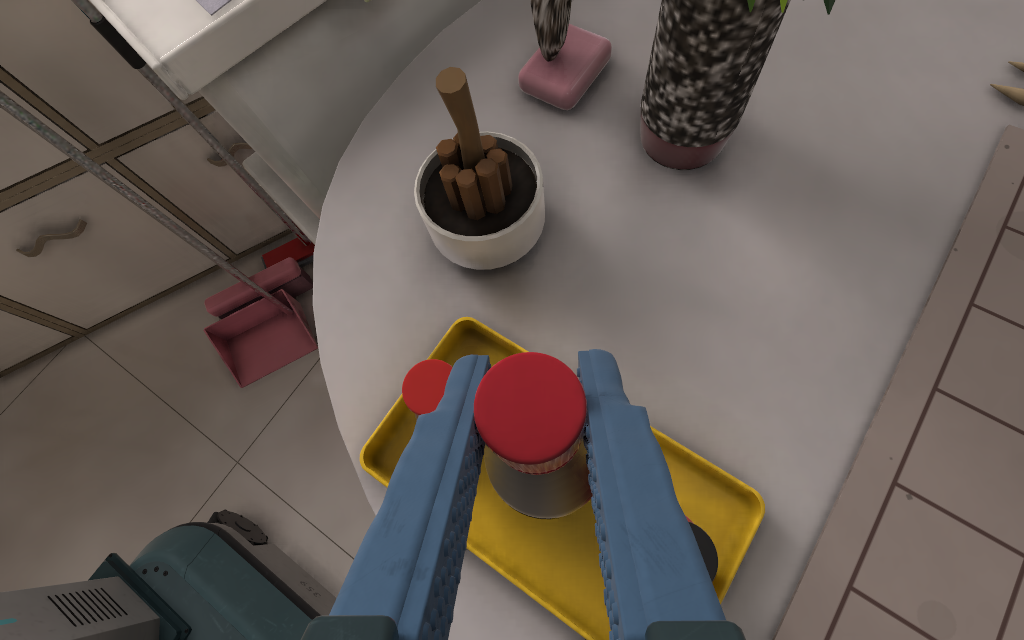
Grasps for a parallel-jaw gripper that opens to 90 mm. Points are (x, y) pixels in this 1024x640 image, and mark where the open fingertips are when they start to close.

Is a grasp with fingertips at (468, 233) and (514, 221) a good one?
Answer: No

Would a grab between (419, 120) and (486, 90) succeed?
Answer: Yes

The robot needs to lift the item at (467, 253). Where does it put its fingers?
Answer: [[430, 129], [492, 113]]

